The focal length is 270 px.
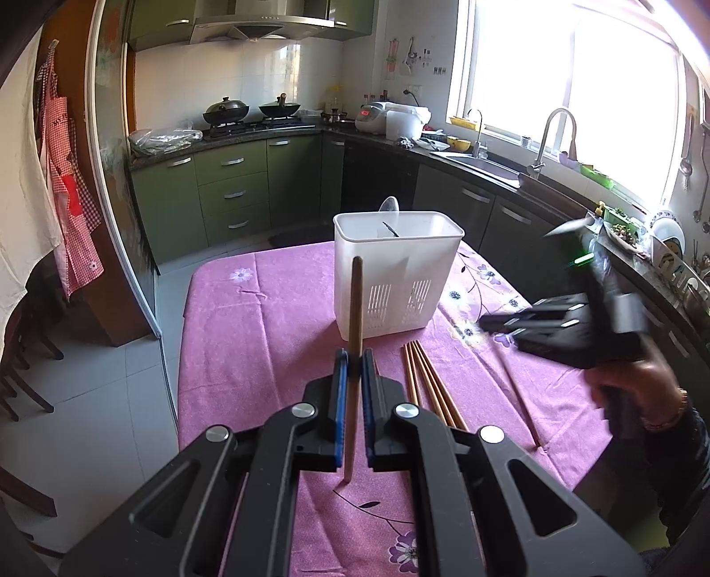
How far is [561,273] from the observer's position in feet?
2.431

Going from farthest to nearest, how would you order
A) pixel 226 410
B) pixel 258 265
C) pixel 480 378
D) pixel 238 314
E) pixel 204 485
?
pixel 258 265
pixel 238 314
pixel 480 378
pixel 226 410
pixel 204 485

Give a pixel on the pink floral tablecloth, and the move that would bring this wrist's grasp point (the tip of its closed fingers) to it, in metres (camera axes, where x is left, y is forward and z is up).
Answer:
[249,355], offset (0.135, 0.203, -0.050)

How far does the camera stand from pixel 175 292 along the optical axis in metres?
1.440

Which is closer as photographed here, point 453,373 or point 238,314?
point 453,373

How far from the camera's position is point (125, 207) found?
1.009 metres

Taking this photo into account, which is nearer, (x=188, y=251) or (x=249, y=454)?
(x=249, y=454)

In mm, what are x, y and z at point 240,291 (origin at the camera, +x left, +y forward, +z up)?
(186, 427, -1)

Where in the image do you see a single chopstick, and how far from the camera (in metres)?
(524,409), 0.286 metres

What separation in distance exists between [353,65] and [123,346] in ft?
8.605

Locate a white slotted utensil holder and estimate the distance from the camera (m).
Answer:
(395,271), 0.300 m

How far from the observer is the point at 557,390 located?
305 mm

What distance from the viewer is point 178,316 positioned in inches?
51.21

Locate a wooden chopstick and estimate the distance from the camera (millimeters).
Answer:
(356,311), 137 millimeters

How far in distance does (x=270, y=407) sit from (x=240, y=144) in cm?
163.0

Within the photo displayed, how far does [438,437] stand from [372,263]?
0.227 m

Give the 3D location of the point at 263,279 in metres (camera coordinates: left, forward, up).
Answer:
(0.153, 0.456, 0.020)

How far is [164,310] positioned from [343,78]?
2289mm

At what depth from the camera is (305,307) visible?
1.347 ft

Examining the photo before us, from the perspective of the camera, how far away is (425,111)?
124.1 cm

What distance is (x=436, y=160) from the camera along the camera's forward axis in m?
1.027
